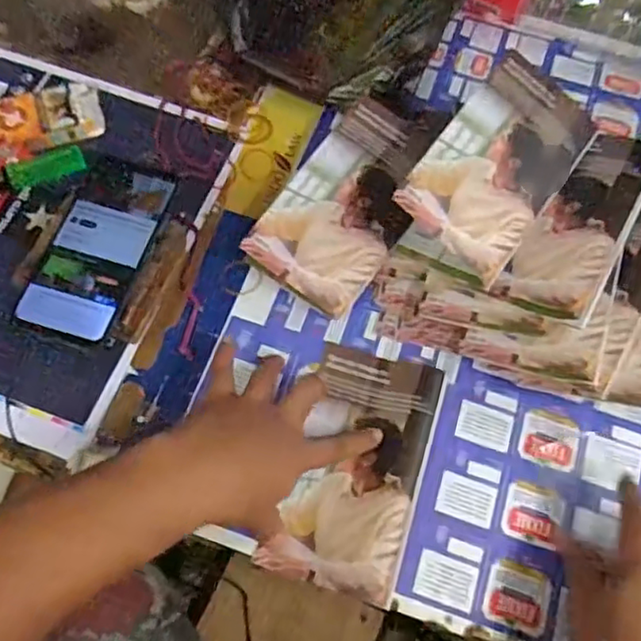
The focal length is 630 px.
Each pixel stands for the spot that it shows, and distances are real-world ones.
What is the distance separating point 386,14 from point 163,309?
1.121 feet

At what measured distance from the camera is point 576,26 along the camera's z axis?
25.76 inches

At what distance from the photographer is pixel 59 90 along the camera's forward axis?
1.918 ft

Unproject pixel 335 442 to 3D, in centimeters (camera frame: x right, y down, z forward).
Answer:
(1.1, 8.6, 44.3)

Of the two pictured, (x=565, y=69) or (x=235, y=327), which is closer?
(x=235, y=327)

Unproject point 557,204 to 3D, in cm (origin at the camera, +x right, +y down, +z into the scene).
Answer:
(19.0, -9.3, 50.2)

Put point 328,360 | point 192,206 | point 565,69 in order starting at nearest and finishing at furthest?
point 328,360, point 192,206, point 565,69

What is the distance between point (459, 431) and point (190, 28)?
0.49 metres

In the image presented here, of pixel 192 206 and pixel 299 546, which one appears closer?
pixel 299 546

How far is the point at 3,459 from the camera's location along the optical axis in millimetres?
474

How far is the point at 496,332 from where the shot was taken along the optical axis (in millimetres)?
485

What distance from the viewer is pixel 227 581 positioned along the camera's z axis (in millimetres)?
514

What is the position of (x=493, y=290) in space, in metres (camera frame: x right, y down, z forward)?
(0.133, -0.023, 0.482)

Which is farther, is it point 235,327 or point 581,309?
point 235,327

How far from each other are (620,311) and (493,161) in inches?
5.95

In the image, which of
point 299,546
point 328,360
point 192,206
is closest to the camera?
point 299,546

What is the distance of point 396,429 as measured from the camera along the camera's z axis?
476 mm

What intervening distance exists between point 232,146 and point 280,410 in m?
0.28

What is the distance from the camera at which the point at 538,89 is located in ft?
1.68

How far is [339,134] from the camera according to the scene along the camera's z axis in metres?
0.54

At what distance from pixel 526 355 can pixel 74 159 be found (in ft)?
1.39

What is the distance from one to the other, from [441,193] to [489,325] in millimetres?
106

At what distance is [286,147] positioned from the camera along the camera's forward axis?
59.1 cm
